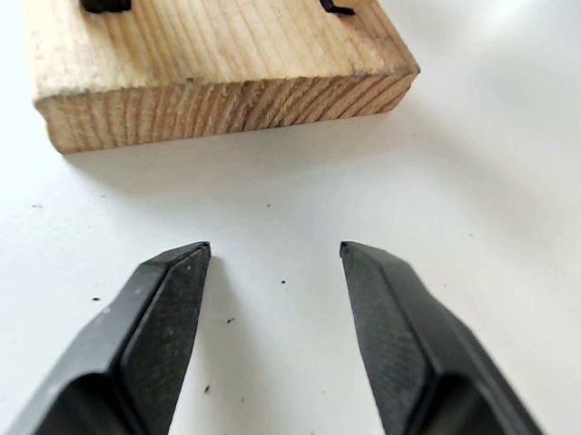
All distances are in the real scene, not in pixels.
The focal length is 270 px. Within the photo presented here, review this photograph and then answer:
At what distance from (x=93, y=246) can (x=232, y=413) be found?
0.07 m

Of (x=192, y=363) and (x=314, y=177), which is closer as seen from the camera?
(x=192, y=363)

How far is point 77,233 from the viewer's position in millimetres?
96

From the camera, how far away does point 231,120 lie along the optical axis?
0.389 ft

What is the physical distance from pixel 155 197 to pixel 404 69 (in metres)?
0.13

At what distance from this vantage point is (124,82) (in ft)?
0.29

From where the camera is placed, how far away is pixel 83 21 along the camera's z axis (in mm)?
94

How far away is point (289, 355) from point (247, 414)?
0.072 ft

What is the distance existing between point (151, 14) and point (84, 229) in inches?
3.30

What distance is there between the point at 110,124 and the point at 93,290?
0.06 m

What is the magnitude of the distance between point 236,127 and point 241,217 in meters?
0.04

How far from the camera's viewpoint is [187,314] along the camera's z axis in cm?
7.9

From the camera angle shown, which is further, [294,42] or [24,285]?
[294,42]

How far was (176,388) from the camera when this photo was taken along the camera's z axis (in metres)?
0.07

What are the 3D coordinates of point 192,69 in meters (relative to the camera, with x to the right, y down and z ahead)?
(-0.033, -0.059, 0.099)

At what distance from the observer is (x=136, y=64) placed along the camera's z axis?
0.307 ft

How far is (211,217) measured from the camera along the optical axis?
109 mm

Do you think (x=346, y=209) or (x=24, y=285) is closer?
(x=24, y=285)

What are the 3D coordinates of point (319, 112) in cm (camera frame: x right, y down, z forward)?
(1.6, -5.9, 13.4)

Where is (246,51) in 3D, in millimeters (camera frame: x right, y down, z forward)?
(-15, -72, 109)

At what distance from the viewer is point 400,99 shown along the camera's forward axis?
148 millimetres
